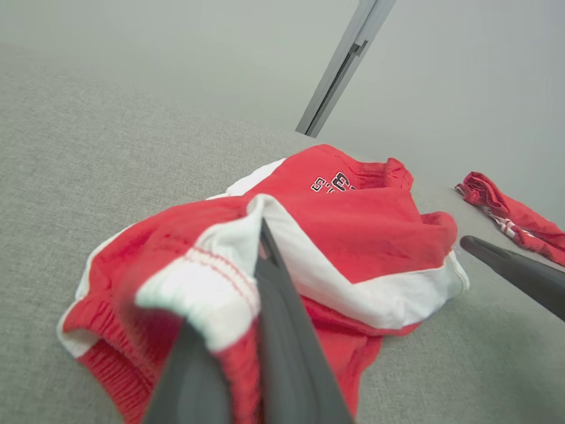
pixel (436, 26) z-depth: 63.9cm
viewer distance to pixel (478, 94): 74.9cm
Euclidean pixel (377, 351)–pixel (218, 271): 15.9cm
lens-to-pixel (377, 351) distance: 18.9cm
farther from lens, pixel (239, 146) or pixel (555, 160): pixel (555, 160)
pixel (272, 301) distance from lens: 7.0cm
